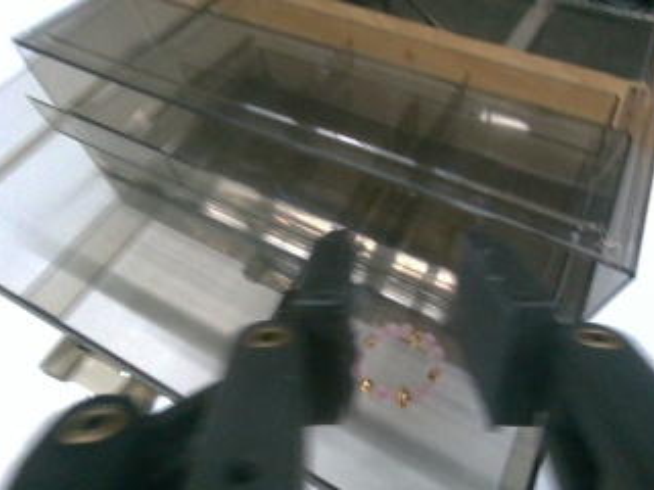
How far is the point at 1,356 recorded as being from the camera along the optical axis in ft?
0.73

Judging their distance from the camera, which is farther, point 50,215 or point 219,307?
point 50,215

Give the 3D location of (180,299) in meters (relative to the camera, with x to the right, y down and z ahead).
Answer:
(-0.074, 0.028, 0.232)

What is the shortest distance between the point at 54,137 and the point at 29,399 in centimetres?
11.8

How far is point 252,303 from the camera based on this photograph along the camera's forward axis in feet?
0.75

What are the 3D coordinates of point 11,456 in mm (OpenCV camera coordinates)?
(-132, 89, 196)

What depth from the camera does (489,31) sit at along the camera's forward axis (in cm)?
20.1

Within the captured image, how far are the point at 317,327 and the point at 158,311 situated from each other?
0.574 ft

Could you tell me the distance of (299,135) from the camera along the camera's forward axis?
0.14 meters

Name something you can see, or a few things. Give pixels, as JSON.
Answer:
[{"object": "pink bead bracelet", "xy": [399, 366]}]

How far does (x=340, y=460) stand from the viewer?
183 mm

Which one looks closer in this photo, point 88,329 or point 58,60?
point 58,60

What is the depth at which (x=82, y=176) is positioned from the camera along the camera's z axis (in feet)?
0.95

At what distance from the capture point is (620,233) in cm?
11.1

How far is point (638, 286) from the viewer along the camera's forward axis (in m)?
0.21

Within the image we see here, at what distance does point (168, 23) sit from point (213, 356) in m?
0.17

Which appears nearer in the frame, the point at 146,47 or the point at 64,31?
the point at 64,31

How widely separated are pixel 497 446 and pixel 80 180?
277 millimetres
